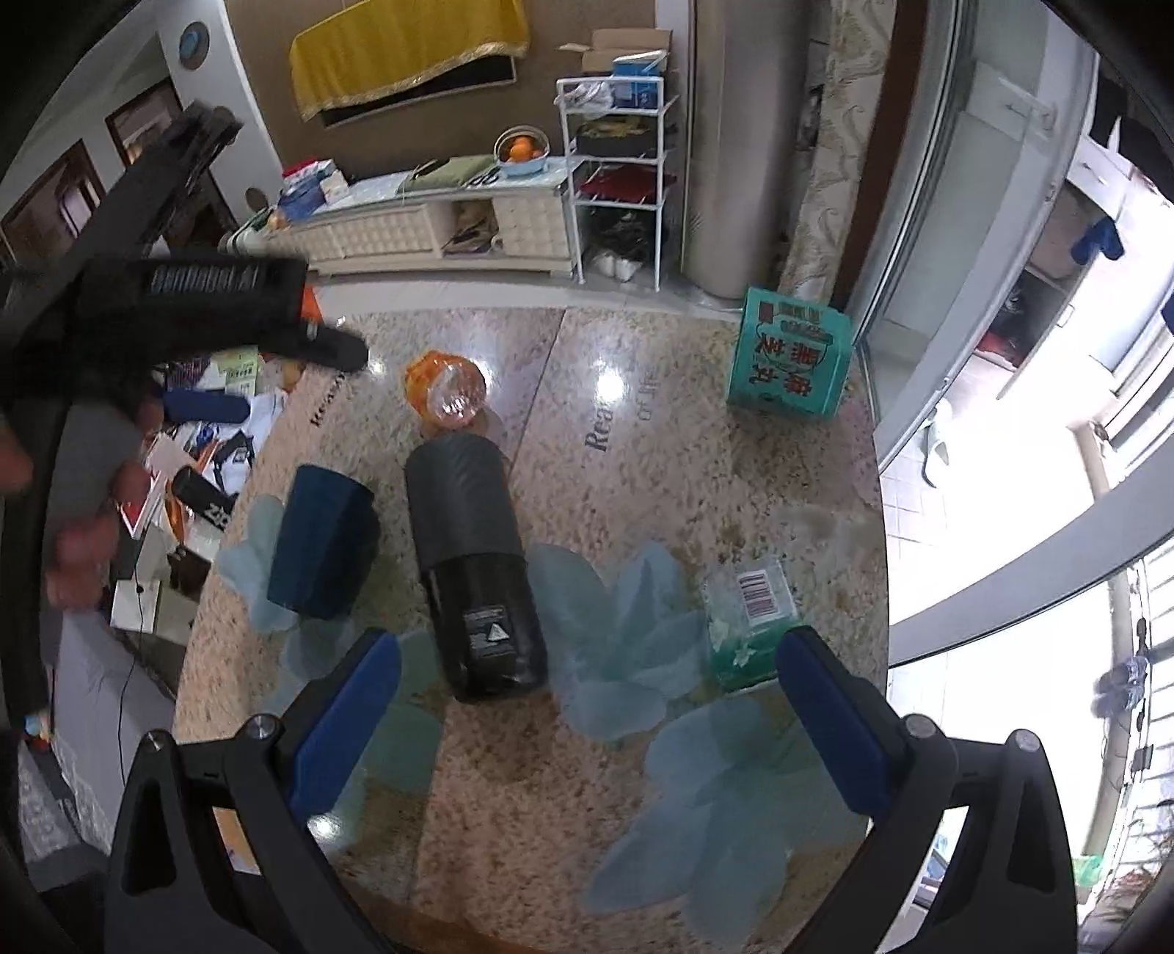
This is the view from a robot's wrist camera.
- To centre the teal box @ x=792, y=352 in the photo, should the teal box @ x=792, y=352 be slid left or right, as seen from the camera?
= left
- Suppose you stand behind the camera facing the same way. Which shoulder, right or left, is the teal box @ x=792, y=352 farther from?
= left
